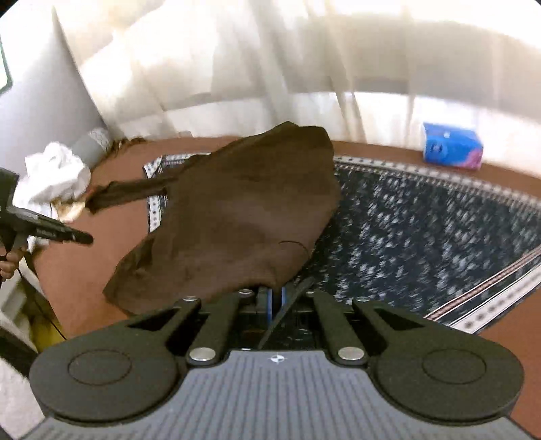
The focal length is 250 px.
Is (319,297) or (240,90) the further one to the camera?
(240,90)

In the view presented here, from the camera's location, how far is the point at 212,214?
411 millimetres

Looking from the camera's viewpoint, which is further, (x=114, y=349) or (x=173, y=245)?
(x=173, y=245)

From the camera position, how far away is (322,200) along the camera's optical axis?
1.231 ft

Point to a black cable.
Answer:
[293,299]

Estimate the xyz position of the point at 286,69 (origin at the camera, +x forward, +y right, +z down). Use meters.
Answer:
(0.524, 0.021, -0.352)

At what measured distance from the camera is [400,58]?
0.36m

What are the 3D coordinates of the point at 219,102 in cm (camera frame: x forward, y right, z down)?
(71.4, -17.9, -36.0)

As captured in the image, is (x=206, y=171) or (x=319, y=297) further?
(x=206, y=171)

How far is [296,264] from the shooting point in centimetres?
30.8

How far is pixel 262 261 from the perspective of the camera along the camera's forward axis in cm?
32.0

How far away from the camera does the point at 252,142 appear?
54.1 centimetres

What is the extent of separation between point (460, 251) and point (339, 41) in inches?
17.50

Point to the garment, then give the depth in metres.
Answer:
[243, 217], 0.389 metres

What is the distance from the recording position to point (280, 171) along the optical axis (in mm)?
455

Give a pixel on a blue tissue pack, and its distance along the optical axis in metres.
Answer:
(451, 146), 0.382 metres

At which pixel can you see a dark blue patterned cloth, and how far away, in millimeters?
(423,220), 330 millimeters

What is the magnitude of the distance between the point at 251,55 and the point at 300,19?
17.0 centimetres

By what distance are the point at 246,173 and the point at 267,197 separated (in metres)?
0.10

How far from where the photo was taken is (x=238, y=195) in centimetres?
43.1

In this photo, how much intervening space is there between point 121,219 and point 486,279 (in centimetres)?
71.6
